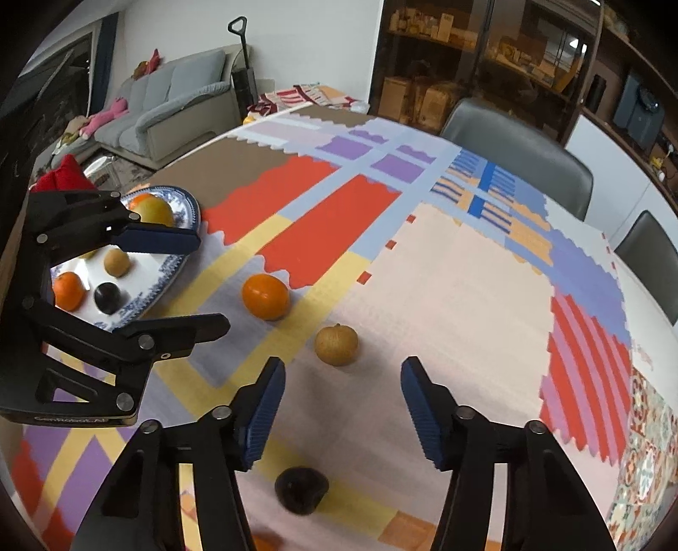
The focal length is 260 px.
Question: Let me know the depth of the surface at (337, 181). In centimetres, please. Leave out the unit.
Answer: 29.0

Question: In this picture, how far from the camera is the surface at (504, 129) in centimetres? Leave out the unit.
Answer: 38.2

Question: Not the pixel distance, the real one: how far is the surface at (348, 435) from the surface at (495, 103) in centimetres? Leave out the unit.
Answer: 125.7

